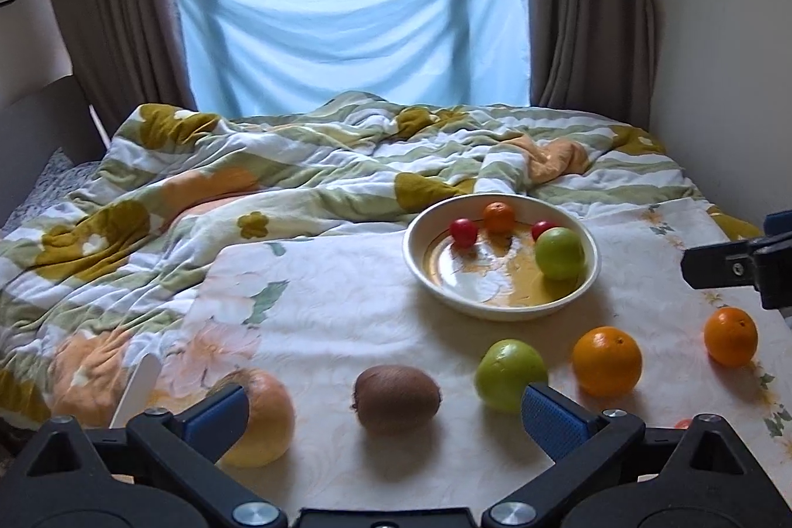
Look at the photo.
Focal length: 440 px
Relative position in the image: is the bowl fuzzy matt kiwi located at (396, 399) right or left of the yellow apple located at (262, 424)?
right
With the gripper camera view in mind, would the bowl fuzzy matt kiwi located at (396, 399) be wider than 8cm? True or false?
false
